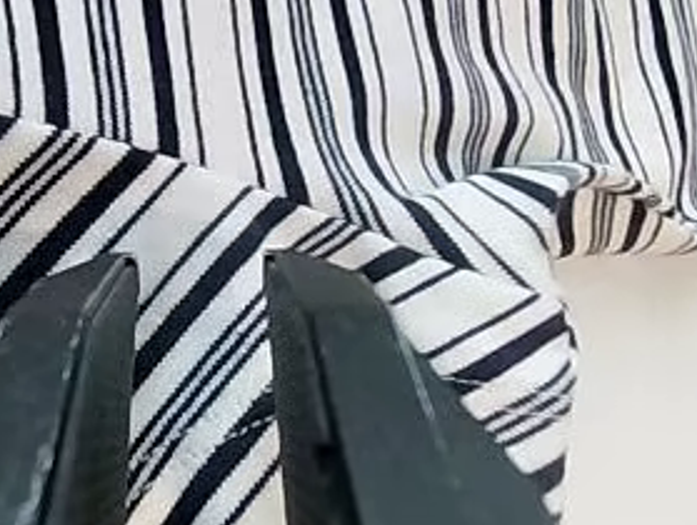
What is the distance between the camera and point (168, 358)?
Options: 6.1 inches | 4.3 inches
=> 4.3 inches
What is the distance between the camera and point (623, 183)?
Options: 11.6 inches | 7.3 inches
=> 7.3 inches
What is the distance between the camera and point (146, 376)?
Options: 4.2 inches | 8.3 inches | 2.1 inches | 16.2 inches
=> 4.2 inches
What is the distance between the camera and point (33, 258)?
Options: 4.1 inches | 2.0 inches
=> 4.1 inches
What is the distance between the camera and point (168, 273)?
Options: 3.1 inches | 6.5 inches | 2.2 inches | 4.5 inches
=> 4.5 inches
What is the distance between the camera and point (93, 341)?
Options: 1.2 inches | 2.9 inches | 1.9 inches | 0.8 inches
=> 2.9 inches
